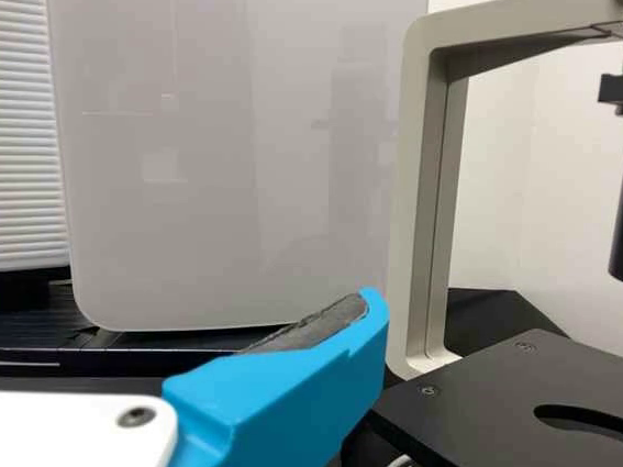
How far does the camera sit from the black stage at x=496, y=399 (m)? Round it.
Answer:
0.25
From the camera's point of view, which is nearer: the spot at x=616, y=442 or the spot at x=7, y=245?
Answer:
spot at x=616, y=442
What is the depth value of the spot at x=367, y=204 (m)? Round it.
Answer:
0.38
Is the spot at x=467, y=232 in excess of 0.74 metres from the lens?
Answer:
Yep
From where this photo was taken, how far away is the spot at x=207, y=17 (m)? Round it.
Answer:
0.34
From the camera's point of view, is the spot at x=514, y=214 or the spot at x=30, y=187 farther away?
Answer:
spot at x=514, y=214
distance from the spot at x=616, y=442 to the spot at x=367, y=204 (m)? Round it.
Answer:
0.22
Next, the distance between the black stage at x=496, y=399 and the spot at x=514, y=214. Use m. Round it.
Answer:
0.71
